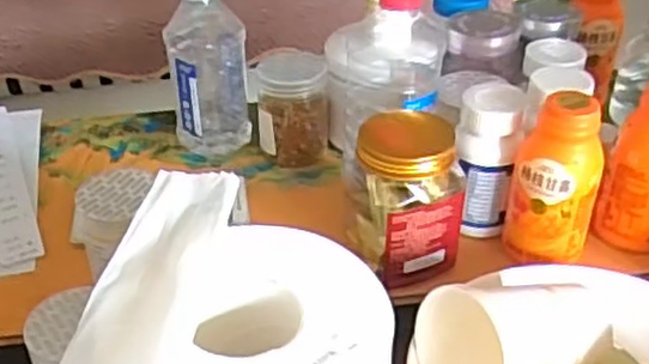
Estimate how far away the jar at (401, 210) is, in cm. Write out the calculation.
Endpoints: (405, 110), (405, 285)
Real size ≈ 12.0 cm
Size in pixels = 285 - 110 = 175 px
Focal length ≈ 800 px
Depth = focal length × real size / size in pixels = 800 × 12.0 / 175 = 54.9 cm
